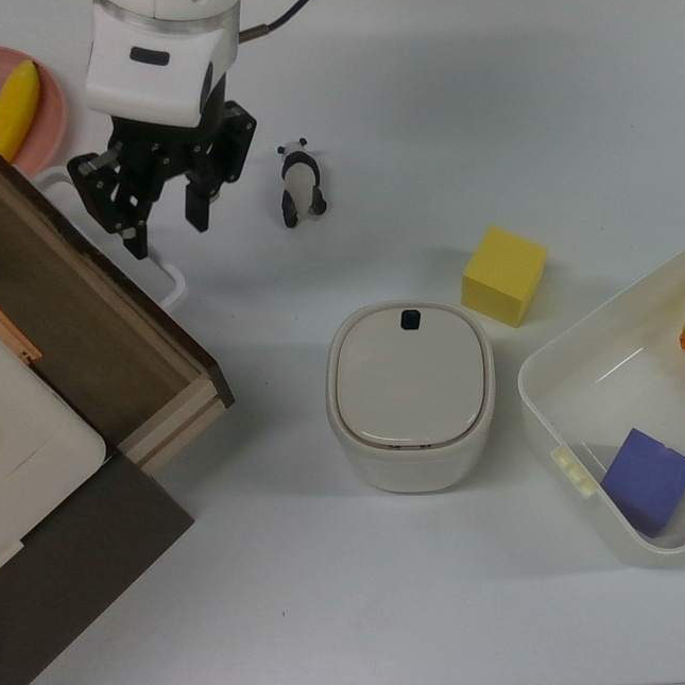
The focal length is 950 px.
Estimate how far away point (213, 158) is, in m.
0.733
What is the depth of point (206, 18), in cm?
56.2
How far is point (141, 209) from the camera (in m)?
0.683
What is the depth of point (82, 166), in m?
0.634
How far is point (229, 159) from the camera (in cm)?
71.9
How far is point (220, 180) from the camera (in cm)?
73.4
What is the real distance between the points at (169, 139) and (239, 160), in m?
0.104
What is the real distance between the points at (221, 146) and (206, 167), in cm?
3.3
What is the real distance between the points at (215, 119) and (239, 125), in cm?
6.5
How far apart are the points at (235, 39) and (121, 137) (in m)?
0.107
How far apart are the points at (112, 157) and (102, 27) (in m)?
0.112
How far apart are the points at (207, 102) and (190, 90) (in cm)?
7.1
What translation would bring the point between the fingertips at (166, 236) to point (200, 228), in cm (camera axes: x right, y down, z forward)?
2.4, -0.6, 0.8
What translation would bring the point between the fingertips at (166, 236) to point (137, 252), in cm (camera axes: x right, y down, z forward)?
-1.4, 1.4, -2.4
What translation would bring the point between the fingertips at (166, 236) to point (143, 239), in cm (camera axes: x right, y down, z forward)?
-0.5, 0.5, -3.5
